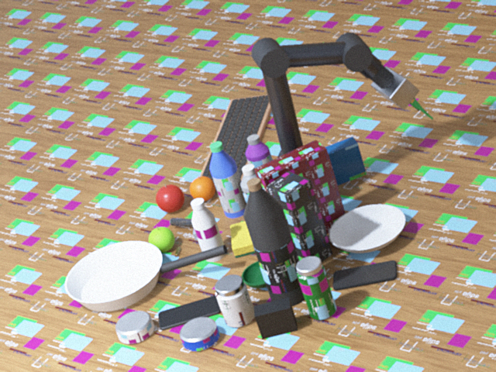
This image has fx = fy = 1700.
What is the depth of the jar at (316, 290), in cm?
379.8
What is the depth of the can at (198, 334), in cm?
371.3
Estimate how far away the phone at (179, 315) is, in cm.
387.4
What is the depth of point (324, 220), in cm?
397.1
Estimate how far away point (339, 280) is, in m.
3.80
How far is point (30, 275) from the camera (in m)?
4.20
